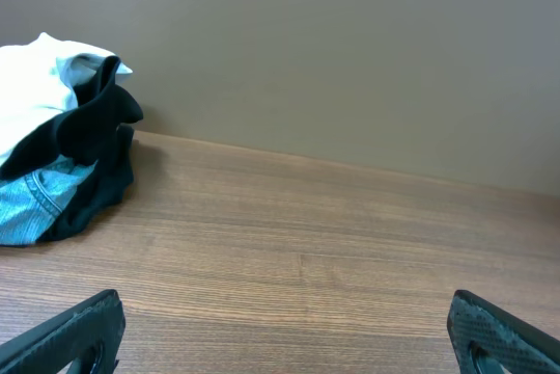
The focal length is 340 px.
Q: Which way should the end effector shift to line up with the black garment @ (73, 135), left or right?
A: left
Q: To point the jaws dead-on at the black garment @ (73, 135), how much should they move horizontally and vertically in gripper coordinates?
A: 0.232 m left, 0.035 m down
